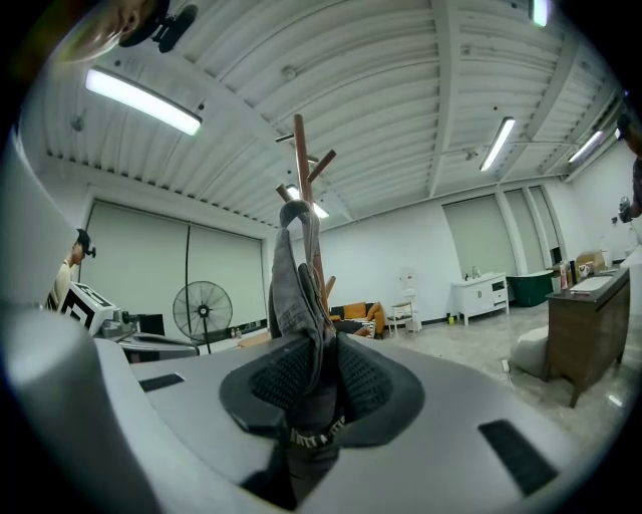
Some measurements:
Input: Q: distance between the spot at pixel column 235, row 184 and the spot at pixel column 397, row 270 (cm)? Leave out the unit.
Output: 473
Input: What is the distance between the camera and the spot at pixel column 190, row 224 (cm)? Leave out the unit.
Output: 296
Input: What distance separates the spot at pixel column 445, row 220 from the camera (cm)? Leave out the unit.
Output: 370
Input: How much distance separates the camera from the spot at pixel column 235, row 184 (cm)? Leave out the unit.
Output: 275
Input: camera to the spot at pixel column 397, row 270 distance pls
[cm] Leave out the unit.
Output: 422
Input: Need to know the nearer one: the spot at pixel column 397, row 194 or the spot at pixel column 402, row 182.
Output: spot at pixel column 402, row 182
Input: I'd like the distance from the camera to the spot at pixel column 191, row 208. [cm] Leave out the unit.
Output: 276
